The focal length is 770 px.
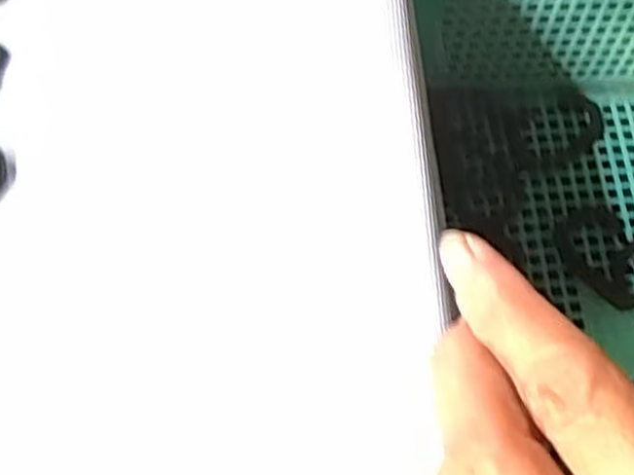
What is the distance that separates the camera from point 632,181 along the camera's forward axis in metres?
0.37

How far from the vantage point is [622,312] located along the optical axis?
13.86 inches

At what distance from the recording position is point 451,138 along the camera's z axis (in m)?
0.37

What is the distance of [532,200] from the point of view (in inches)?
14.43

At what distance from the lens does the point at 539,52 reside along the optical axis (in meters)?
0.36

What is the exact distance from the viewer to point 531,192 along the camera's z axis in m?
0.37

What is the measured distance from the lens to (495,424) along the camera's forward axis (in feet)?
0.46

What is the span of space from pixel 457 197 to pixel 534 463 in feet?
0.79

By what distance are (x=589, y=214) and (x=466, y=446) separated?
255 millimetres

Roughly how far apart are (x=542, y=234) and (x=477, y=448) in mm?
241

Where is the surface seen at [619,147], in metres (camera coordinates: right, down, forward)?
(0.154, -0.045, 0.377)

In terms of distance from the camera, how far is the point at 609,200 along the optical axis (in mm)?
369

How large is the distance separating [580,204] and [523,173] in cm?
3.2

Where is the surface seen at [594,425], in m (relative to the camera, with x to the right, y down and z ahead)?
(0.047, 0.031, 0.131)

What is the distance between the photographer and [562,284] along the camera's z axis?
356mm

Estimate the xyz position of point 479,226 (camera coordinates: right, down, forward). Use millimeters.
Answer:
(78, -6, 364)
